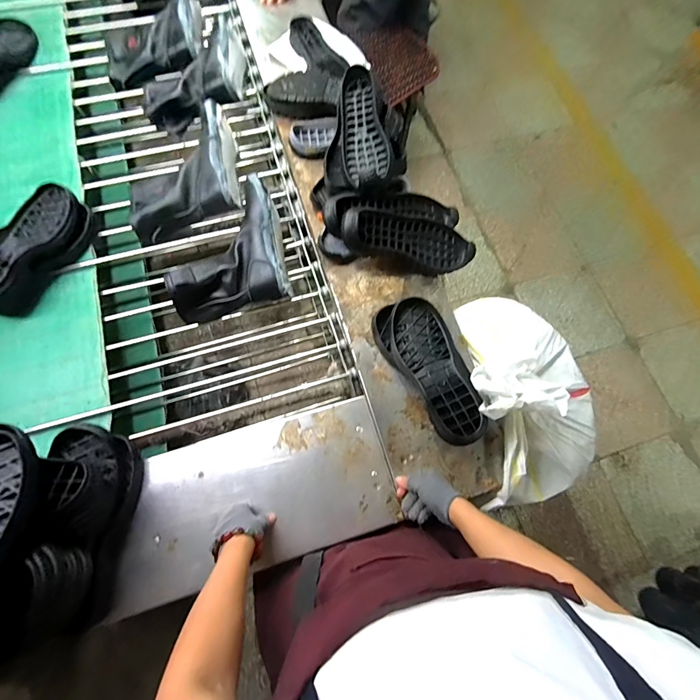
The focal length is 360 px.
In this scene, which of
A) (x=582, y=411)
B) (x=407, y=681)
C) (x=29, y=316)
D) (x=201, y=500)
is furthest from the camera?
(x=29, y=316)

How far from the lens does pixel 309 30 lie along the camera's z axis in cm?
104.8

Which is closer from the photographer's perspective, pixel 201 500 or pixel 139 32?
pixel 201 500

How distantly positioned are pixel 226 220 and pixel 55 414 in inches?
31.59

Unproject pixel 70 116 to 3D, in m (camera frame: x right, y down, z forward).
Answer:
(-0.765, -0.639, 0.991)

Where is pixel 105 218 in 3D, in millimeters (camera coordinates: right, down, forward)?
(-841, -450, 1244)

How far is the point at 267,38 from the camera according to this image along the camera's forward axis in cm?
108.0

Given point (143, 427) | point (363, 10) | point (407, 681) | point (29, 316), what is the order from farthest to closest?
point (363, 10) → point (143, 427) → point (29, 316) → point (407, 681)

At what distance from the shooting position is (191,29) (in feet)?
3.287

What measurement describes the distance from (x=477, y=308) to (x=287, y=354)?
91.9 centimetres

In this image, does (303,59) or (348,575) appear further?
(303,59)

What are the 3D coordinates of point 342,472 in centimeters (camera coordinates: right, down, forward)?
(-1.5, 23.2, 68.4)

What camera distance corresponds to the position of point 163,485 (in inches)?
26.17

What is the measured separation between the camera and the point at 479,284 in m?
1.740

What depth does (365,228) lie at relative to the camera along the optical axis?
0.738 metres

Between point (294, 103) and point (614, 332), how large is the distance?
166.8cm

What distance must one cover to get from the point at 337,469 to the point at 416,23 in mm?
1902

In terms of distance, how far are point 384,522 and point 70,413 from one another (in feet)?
2.227

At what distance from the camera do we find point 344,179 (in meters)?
0.804

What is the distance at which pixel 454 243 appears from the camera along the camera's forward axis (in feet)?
2.702

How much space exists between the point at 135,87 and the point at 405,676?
4.510ft

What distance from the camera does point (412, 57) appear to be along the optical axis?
58.44 inches

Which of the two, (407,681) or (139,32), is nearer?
(407,681)
